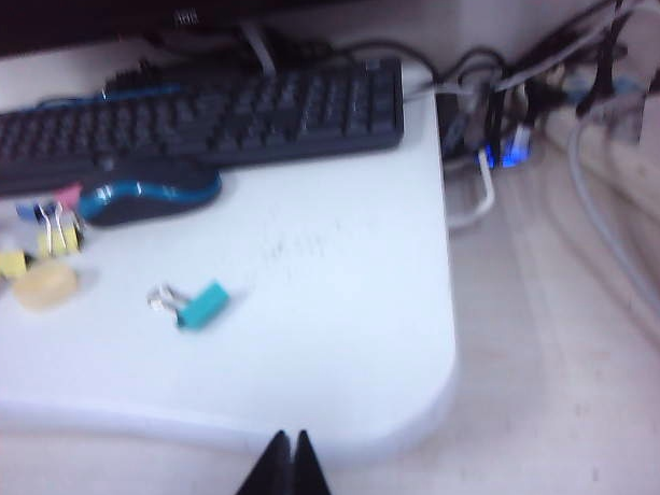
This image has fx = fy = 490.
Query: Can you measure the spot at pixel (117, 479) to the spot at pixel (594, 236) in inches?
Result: 12.8 in
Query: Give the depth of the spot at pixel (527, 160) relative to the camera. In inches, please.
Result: 16.9 in
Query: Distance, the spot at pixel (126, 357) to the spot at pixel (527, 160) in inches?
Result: 14.0 in
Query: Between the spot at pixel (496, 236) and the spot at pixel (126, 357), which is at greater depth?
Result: The spot at pixel (496, 236)
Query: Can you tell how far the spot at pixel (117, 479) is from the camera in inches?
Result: 9.9 in
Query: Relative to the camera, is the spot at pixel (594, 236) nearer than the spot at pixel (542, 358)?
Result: No
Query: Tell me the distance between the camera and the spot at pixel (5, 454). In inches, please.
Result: 10.9 in
